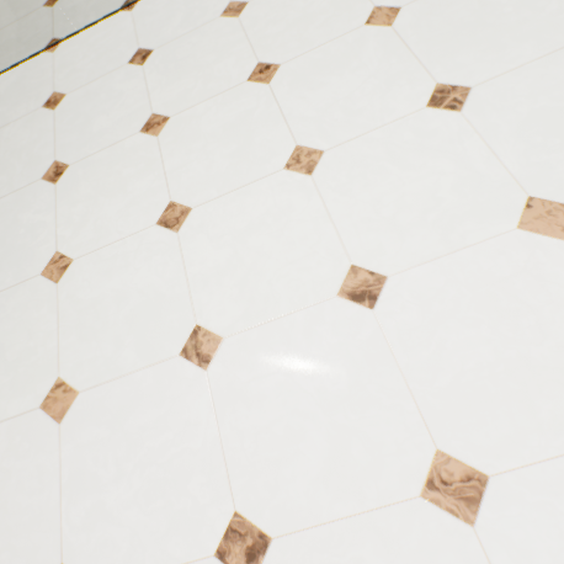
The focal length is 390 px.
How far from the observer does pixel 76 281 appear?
6.78ft

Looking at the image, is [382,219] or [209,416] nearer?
[209,416]

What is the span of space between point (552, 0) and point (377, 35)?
83 cm

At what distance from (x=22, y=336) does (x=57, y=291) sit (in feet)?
0.95

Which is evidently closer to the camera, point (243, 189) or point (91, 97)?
point (243, 189)

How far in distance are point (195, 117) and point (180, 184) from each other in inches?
19.3

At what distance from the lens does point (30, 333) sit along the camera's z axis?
201cm

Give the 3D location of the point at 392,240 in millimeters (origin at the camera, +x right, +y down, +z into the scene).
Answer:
(467, -184, 1740)

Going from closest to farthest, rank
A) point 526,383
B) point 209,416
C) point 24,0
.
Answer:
point 526,383
point 209,416
point 24,0

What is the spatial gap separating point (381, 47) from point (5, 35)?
3546 mm

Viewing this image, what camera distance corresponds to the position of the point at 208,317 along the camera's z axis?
5.93ft

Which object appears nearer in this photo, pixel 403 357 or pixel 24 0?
pixel 403 357

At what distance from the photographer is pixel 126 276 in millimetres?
2002

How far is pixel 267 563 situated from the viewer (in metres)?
1.42

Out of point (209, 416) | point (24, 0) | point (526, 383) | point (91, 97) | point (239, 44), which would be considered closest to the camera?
point (526, 383)

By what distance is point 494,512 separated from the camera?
4.40ft

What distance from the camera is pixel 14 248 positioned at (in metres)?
2.28

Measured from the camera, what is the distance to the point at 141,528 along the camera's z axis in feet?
5.07

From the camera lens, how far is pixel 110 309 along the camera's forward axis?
195 cm

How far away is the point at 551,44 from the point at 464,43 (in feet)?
1.21

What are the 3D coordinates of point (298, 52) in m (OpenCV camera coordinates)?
(0.09, -1.39, 2.31)

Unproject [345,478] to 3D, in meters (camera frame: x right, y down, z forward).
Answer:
(0.21, 0.68, 1.46)

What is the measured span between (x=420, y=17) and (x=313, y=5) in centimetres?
69
